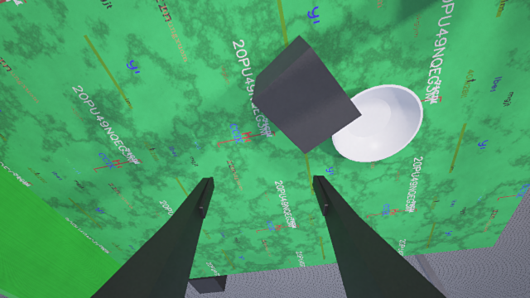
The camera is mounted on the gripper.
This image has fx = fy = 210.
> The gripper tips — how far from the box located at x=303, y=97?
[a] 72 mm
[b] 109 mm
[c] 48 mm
b
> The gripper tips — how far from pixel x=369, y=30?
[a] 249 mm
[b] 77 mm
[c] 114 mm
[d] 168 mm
a
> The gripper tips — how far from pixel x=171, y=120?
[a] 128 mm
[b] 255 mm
b
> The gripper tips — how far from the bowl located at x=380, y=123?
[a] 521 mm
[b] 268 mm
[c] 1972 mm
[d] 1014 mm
b
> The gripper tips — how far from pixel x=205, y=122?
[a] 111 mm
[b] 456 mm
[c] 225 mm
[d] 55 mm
c
